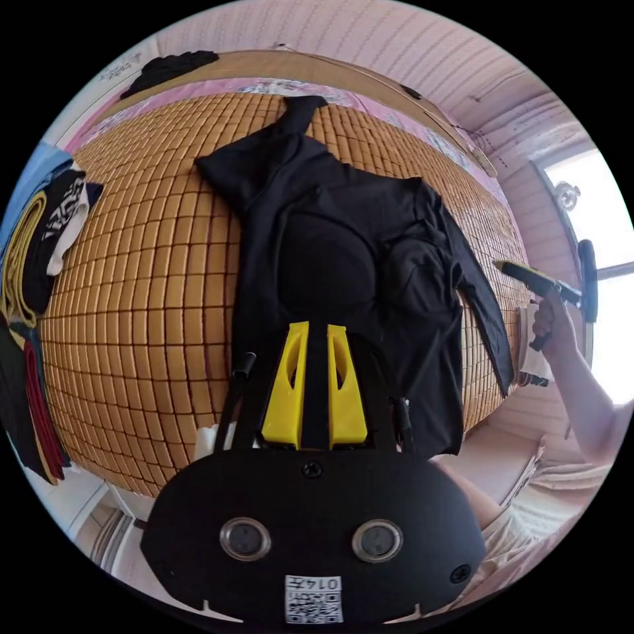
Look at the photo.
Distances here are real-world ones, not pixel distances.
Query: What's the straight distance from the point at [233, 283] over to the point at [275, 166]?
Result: 18.8 cm
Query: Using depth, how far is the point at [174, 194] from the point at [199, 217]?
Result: 7.5 cm
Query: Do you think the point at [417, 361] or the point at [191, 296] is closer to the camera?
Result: The point at [191, 296]
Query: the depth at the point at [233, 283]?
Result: 21.6 cm
